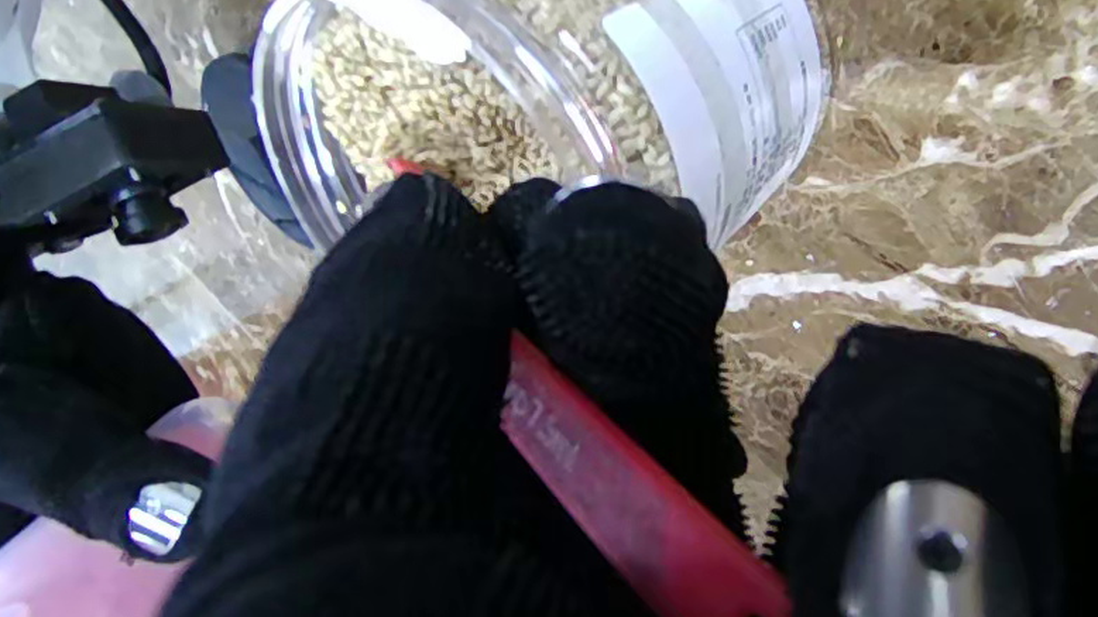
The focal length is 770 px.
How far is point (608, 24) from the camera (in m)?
0.12
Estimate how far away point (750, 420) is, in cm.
25.9
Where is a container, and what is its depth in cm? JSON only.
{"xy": [583, 43], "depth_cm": 11.9}
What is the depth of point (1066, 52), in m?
0.15
